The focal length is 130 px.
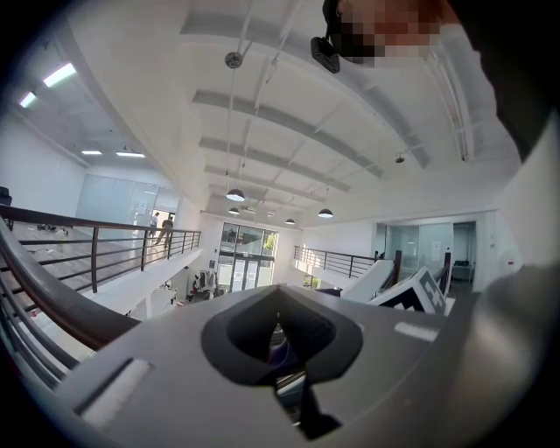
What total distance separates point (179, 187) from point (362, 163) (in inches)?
155.66

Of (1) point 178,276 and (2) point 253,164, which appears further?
(1) point 178,276

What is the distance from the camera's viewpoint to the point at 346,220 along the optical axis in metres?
3.668

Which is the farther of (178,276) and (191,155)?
(178,276)

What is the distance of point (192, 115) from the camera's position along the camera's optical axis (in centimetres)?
169.4

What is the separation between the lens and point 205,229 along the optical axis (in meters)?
4.899

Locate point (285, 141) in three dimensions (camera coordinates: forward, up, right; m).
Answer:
(2.432, 1.649, 0.173)

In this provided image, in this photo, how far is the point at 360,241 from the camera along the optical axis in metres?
3.351

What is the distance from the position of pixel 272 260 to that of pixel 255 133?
4563 millimetres

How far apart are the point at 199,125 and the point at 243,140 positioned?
3.092ft

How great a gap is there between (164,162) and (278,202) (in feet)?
12.847

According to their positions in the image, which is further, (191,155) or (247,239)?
(247,239)

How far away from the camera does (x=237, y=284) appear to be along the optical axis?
4.989 m

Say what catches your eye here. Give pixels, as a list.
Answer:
- handrail (52, 297)

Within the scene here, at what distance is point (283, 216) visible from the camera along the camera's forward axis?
571.2cm

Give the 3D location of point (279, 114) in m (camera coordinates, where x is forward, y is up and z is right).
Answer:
(1.798, 1.761, 0.040)

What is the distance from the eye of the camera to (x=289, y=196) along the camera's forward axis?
4785 mm

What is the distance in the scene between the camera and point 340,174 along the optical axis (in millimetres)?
3175
